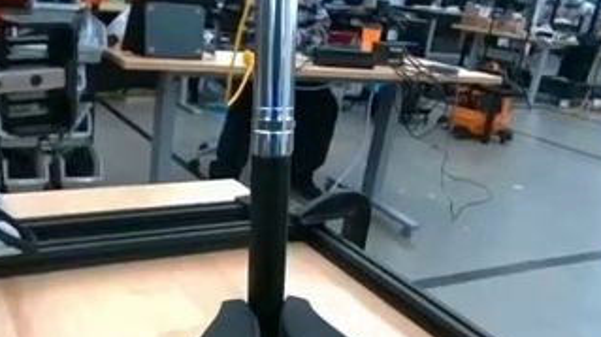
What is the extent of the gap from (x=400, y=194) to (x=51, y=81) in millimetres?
3322

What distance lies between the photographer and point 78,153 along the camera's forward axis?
204.6 cm

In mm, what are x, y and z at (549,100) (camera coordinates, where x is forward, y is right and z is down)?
(6147, 2254, -606)

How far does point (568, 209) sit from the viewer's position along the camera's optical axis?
374.3 centimetres

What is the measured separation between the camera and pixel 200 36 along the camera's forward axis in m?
2.189

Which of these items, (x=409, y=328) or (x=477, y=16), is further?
(x=477, y=16)

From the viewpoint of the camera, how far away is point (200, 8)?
216.6 cm

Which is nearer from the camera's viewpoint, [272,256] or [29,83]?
[272,256]

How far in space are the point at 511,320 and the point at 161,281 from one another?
2.121 metres

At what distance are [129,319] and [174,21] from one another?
181.3 cm

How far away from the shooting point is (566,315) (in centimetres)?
247.6

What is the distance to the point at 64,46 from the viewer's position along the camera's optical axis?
28.5 centimetres

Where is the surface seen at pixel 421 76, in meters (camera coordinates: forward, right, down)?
(2.743, 0.493, -0.384)

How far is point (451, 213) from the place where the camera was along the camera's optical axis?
3.367m

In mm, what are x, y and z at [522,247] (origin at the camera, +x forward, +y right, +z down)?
(3089, 1041, 385)

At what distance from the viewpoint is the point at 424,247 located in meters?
2.891

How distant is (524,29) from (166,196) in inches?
214.43

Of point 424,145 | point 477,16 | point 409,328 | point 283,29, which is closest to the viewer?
point 283,29

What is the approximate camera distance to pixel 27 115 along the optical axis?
0.950 feet

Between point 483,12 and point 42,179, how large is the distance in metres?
4.460

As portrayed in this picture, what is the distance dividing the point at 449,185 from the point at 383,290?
3.378m

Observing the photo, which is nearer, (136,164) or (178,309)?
(178,309)

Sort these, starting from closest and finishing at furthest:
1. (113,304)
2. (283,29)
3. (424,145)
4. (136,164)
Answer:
(283,29)
(113,304)
(136,164)
(424,145)
